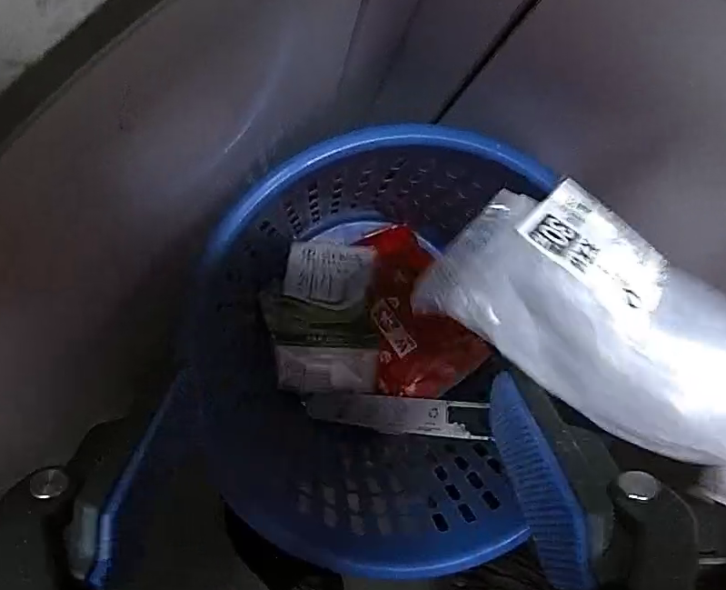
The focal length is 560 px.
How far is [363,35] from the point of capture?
238 mm

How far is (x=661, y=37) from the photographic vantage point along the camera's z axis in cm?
16.4

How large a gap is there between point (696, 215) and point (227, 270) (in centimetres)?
23.9

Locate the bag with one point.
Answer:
(591, 330)

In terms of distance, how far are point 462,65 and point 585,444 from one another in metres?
0.242

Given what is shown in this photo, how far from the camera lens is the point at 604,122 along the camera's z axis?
228 millimetres

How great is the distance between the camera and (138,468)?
7.9 centimetres

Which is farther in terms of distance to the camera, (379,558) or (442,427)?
(442,427)

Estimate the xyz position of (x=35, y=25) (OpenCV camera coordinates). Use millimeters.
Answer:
(-42, -33, 56)

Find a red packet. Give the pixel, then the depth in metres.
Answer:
(418,330), 0.438 metres

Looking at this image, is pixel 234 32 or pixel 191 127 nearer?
pixel 234 32

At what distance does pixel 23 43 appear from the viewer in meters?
0.057

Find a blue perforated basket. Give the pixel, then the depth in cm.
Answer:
[382,141], 28.1 cm

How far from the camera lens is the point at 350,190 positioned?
36.2cm

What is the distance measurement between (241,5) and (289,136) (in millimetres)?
152

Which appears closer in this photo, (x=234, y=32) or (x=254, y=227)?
(x=234, y=32)

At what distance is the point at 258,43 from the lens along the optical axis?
16.0 cm

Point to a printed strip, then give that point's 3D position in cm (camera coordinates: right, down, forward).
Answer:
(391, 416), at (2.2, 9.6, 43.6)

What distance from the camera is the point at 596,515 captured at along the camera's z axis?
72 millimetres

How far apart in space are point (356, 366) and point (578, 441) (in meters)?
0.347

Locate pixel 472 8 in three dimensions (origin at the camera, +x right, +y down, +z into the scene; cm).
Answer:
(5.3, -13.3, 23.6)
